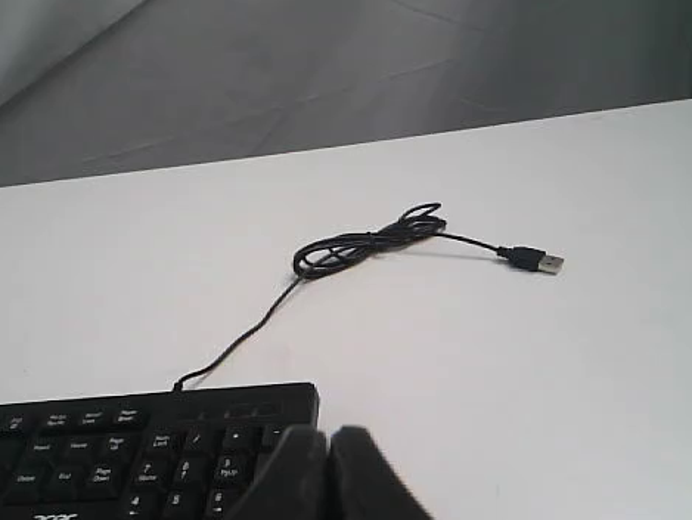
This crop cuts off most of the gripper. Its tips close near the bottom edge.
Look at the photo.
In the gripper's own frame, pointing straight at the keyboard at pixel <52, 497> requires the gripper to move down.
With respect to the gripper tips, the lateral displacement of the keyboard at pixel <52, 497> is 123 mm to the left.
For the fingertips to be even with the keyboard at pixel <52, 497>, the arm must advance 188 mm.
